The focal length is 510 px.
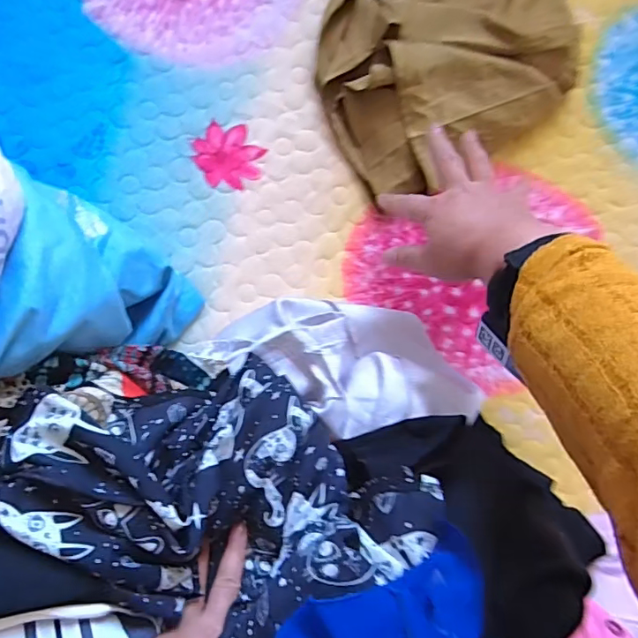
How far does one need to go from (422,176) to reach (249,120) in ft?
0.61

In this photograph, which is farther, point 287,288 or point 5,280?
point 287,288

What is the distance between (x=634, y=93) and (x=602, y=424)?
20.13 inches

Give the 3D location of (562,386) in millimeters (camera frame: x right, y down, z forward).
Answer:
(131, 39, 289)

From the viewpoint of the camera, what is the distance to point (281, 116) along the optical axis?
55.1 centimetres

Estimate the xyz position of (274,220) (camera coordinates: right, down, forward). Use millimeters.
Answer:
(-49, -98, 534)

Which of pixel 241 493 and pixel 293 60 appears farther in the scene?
pixel 293 60

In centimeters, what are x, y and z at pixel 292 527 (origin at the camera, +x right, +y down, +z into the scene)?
(-2.3, 16.7, 39.0)

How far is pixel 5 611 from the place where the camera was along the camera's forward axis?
0.29 m

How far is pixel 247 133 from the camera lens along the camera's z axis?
0.54 metres

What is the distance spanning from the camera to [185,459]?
37.9 centimetres

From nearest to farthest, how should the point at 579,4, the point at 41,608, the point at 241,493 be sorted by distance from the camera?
the point at 41,608 < the point at 241,493 < the point at 579,4

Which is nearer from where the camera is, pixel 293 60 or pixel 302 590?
pixel 302 590

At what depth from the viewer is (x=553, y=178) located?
0.59 meters

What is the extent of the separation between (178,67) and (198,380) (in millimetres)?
322

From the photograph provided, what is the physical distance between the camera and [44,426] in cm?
33.5

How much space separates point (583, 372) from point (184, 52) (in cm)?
48.4

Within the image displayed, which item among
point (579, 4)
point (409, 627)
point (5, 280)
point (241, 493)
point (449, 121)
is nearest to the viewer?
point (409, 627)

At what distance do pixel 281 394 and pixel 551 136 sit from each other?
1.361ft

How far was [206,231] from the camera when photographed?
52.3 centimetres

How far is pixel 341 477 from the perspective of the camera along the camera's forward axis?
40.7 centimetres

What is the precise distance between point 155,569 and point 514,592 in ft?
0.84

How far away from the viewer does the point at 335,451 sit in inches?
16.95
